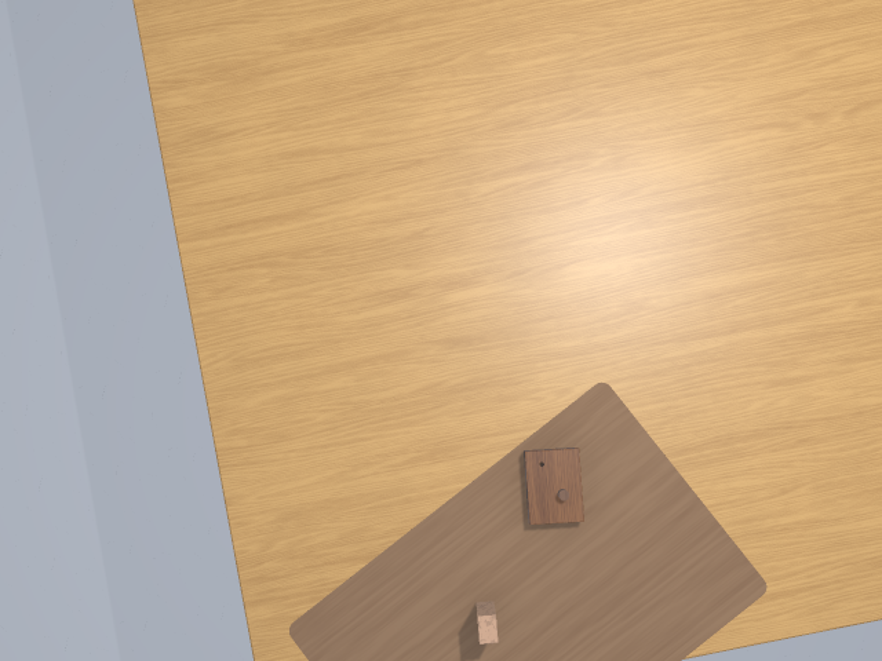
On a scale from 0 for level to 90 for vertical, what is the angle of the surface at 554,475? about 0 deg
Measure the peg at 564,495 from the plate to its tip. about 11 millimetres
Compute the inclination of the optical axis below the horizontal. about 86 deg
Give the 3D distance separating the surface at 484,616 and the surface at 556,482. about 150 millimetres
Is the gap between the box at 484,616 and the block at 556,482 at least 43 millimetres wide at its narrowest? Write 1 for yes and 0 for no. 1
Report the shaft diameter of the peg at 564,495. about 11 millimetres
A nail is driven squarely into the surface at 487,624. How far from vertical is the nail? about 1 deg
